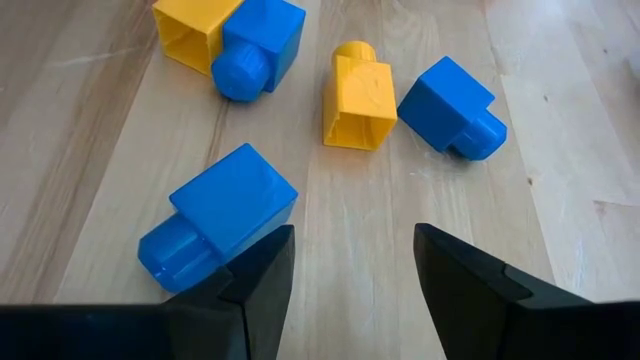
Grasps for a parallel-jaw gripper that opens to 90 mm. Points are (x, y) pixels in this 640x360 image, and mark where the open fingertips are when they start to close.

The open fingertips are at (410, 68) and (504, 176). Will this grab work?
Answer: Yes

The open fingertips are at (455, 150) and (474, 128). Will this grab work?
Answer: No

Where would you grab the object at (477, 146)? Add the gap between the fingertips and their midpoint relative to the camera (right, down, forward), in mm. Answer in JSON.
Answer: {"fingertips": [[394, 87], [497, 169]], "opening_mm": 78, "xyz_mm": [74, -32, 195]}

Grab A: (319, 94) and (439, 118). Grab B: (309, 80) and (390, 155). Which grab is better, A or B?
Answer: B

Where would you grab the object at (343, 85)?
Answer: [[321, 52], [386, 163]]

